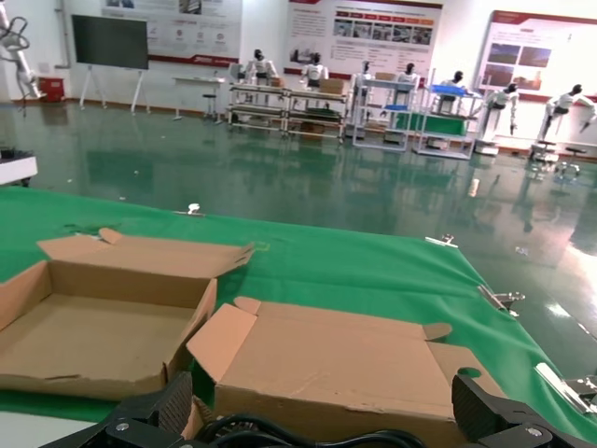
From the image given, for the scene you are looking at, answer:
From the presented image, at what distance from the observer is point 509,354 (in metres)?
0.491

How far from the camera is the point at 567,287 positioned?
2713 millimetres

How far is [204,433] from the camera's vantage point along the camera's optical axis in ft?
0.979

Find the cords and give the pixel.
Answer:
(280,436)

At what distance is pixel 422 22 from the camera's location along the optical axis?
6.210 meters

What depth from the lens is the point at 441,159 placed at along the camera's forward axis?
629.1cm

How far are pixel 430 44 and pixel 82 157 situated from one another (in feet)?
18.802

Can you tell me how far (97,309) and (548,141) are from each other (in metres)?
7.678

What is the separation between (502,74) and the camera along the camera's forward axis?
622.2 cm

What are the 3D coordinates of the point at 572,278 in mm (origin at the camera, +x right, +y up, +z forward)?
(2146, -412, 2853)

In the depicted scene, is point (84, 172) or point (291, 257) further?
point (84, 172)

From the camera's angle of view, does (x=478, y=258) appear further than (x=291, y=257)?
Yes

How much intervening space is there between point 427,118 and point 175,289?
6447 millimetres

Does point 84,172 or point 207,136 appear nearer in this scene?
point 84,172

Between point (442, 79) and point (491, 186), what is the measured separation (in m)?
2.373

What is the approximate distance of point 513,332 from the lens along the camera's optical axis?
0.543m

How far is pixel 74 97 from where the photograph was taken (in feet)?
22.386

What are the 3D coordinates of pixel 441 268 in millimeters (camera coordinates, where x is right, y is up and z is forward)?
(283, -84, 730)
